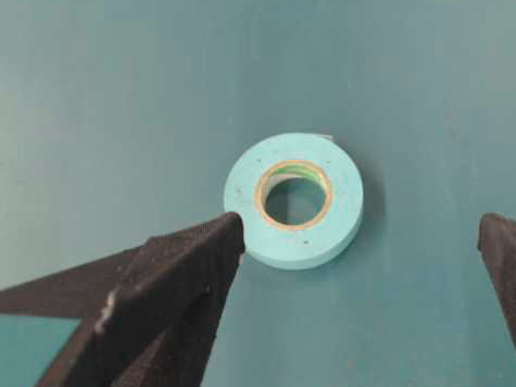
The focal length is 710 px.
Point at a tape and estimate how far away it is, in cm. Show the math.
Position in the image: (290, 155)
Edges: (265, 140), (329, 259)
Apparent size = √((329 - 265)² + (259 - 140)²) = 135 px
Real size ≈ 5.4 cm
Depth = focal length × real size / apparent size = 710 × 5.4 / 135 = 28.4 cm
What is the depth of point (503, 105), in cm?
29.4
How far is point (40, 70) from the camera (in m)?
0.309
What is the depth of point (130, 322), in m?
0.096
